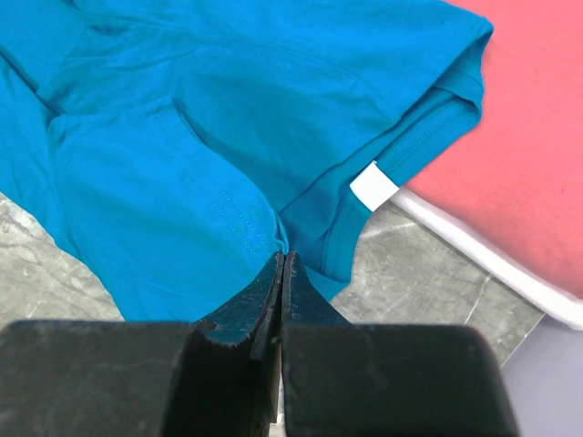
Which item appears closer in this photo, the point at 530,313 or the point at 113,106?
the point at 113,106

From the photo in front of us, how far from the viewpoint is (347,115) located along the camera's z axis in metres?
0.21

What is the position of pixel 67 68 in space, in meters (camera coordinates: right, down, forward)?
(-0.155, -0.099, 0.237)

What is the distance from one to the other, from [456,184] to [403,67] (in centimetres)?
7.8

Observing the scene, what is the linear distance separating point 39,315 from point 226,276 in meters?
0.14

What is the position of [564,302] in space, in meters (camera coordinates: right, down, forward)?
(0.201, 0.065, 0.268)

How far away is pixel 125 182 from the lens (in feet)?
0.75

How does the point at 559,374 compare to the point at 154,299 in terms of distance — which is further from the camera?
the point at 559,374

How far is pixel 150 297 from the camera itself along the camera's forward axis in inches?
9.67

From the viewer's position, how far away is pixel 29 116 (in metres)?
0.24

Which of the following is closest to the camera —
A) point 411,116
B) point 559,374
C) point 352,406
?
point 352,406

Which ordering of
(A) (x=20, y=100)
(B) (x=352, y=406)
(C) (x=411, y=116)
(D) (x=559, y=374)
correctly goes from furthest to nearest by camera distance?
(D) (x=559, y=374), (A) (x=20, y=100), (C) (x=411, y=116), (B) (x=352, y=406)

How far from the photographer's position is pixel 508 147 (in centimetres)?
22.3

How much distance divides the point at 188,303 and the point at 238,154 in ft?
0.36

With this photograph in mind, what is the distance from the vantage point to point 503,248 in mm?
243

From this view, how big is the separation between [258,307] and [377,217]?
0.20 metres

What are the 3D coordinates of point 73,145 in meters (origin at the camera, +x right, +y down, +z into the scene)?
(-0.146, -0.046, 0.231)

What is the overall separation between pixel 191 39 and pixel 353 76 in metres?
0.12

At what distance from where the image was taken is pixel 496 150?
0.729 feet

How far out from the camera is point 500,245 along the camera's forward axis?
0.787 feet

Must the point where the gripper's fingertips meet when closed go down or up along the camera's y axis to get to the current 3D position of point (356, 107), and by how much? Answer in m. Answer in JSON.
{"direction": "up", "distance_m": 0.081}

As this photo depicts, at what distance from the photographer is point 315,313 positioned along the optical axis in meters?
0.09

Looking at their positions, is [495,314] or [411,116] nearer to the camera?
[411,116]

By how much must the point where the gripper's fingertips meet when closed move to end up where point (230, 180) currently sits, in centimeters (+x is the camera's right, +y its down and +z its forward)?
(-4.0, -4.2, 8.8)

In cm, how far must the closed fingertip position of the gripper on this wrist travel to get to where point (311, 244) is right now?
11.3

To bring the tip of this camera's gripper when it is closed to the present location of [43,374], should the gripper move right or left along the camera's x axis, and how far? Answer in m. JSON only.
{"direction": "left", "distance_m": 0.017}

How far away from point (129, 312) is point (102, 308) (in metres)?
0.03
